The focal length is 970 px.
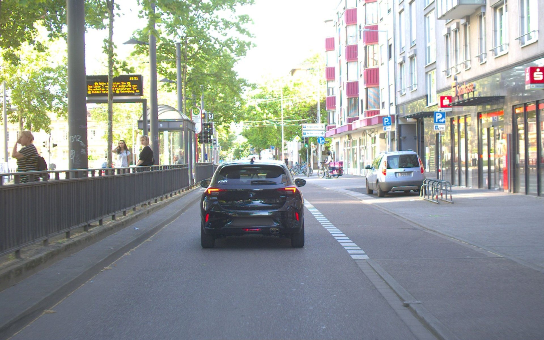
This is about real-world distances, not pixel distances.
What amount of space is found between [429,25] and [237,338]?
137 feet

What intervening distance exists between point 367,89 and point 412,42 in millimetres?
19435

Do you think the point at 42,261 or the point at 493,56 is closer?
the point at 42,261

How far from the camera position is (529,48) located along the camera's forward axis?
31.7m

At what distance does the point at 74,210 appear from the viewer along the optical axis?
1361 cm

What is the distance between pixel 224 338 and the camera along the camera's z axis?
842cm

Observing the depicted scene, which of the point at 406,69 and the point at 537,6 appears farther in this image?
the point at 406,69

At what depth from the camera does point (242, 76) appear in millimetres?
43139

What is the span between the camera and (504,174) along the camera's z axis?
117 ft

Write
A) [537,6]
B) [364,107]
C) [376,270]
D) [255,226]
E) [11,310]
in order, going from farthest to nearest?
[364,107]
[537,6]
[255,226]
[376,270]
[11,310]

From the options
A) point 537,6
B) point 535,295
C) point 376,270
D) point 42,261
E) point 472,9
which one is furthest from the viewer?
point 472,9

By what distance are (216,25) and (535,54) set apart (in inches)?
682

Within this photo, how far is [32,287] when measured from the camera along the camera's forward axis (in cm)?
1040

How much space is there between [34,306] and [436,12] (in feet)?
131

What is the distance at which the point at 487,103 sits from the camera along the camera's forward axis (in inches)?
1352

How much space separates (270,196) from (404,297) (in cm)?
457

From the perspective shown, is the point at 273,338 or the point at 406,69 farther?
the point at 406,69

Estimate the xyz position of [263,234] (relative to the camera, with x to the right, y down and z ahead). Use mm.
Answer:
(-103, 1028, 14874)

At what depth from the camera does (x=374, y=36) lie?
6400cm

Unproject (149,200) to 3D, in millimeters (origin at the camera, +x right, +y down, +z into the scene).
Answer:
(-2713, 751, 21853)

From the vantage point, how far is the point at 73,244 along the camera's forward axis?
13725 mm

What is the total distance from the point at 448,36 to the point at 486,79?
281 inches

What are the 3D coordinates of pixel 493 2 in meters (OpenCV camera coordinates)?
(8.20, -6.00, 35.70)
